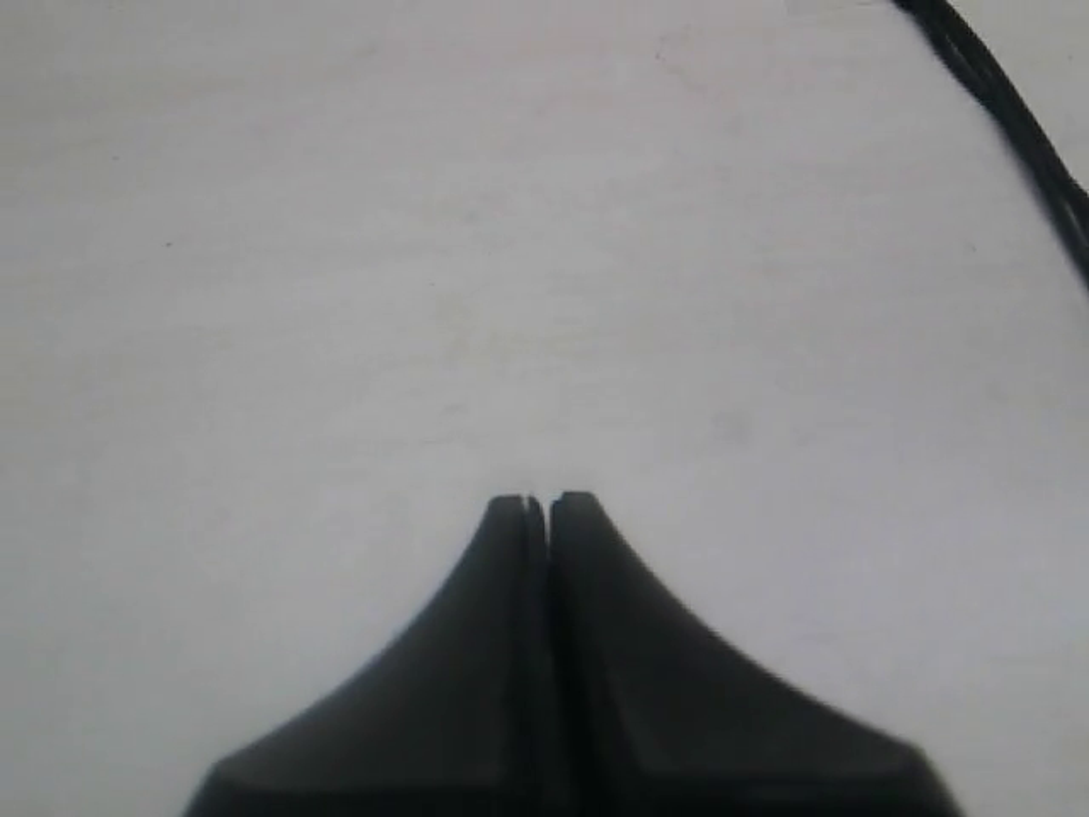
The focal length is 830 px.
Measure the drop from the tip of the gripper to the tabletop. I'd estimate 0.268 metres.
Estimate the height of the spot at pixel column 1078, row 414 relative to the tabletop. It's 0.000 metres up.
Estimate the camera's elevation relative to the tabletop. It's 0.390 metres up.
